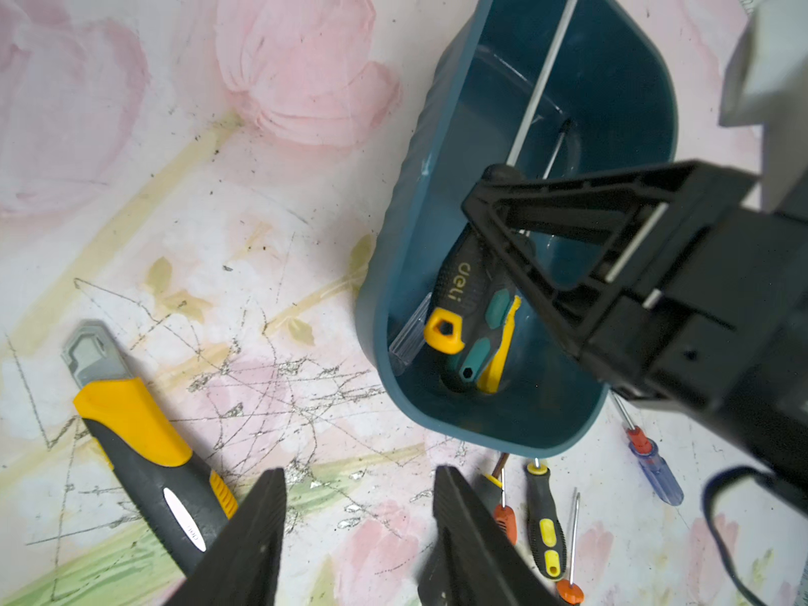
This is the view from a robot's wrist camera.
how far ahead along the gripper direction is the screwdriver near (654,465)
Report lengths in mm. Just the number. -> 152
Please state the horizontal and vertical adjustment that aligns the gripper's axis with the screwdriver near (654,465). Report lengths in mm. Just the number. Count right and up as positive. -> [273, -186]
